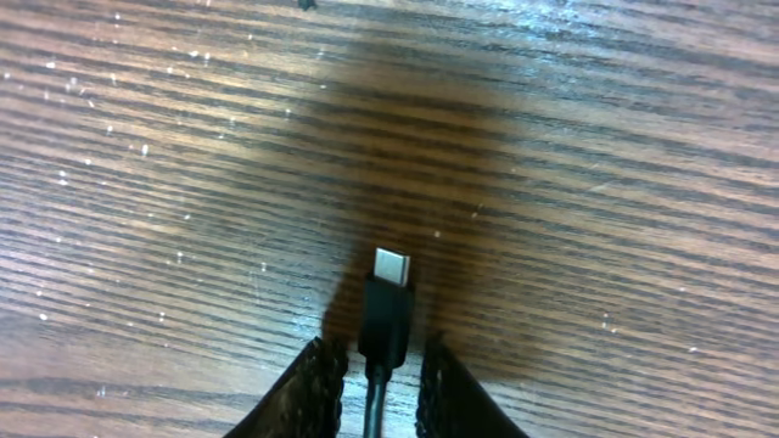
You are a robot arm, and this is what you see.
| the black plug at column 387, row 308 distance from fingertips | 0.6 inches |
